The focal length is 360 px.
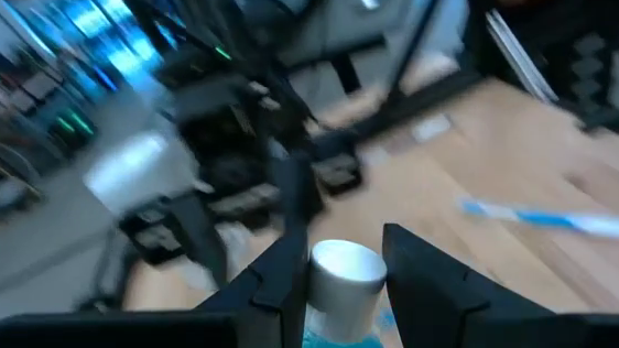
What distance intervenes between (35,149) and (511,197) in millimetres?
4849

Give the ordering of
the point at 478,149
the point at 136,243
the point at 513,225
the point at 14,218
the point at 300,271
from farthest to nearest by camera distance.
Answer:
the point at 14,218 → the point at 478,149 → the point at 513,225 → the point at 136,243 → the point at 300,271

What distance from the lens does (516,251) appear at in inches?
14.52

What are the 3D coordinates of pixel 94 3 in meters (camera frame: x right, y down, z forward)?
(-2.582, -2.041, 4.258)

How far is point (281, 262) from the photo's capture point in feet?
0.255

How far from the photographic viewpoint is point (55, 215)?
321.6cm

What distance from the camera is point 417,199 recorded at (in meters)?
0.478

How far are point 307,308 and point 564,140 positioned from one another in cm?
49.0

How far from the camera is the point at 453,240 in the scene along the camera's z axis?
0.409 m

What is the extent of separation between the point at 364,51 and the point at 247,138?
681 mm

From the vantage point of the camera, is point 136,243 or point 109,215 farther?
point 109,215

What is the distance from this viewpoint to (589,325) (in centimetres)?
3.5

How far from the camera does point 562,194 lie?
39.6 cm

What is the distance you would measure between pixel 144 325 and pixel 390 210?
1.536 feet

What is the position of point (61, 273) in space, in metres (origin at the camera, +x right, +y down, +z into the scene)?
(-1.691, 0.679, 2.420)

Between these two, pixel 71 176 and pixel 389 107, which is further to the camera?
pixel 71 176

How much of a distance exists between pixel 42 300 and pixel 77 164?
2204 mm

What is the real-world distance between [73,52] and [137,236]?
5.121m

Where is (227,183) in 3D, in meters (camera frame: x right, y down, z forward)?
(-0.060, 0.007, 0.261)

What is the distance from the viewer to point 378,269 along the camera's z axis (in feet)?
0.312

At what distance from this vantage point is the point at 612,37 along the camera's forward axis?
608 mm

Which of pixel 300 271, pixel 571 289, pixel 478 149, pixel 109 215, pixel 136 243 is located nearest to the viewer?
pixel 300 271

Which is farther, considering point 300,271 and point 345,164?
point 345,164
